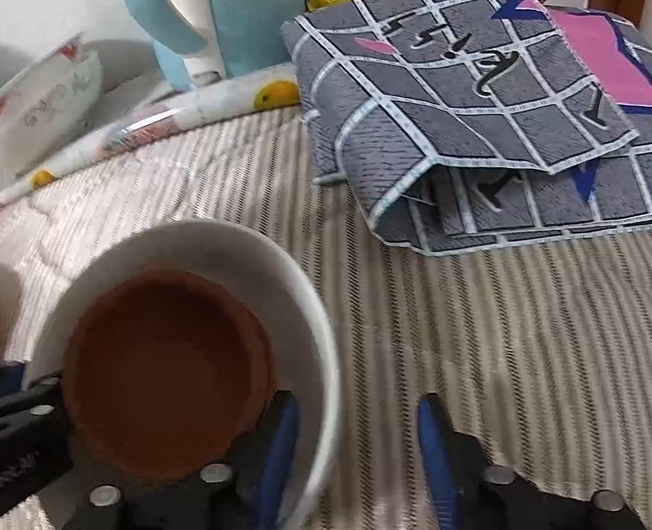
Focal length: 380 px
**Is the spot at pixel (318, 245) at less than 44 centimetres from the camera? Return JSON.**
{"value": true}

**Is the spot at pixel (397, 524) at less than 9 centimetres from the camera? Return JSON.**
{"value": false}

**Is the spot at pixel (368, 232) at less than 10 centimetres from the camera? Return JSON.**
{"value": false}

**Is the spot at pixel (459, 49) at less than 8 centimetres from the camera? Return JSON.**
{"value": false}

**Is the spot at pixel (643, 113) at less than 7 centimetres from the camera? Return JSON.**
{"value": false}

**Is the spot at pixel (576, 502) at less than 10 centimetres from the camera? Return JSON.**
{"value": true}

